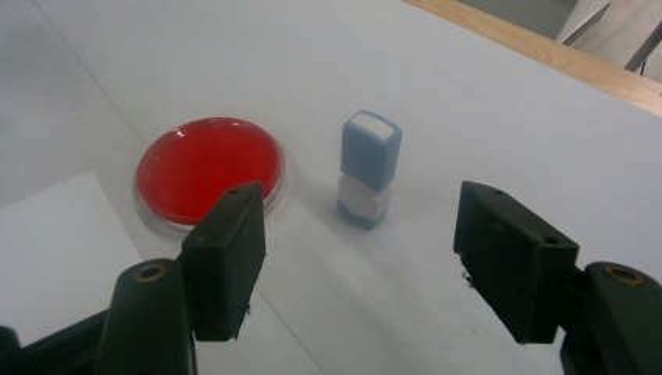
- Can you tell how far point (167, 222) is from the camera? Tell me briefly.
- The depth of point (167, 222) is 0.167 m.
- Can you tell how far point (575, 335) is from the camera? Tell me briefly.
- The depth of point (575, 335) is 0.066 m.
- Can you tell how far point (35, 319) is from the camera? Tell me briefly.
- The depth of point (35, 319) is 0.145 m.
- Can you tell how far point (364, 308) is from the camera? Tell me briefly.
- The depth of point (364, 308) is 0.154 m.
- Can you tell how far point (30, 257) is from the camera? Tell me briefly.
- The depth of point (30, 257) is 0.163 m.
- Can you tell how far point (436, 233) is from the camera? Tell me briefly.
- The depth of point (436, 233) is 0.180 m.
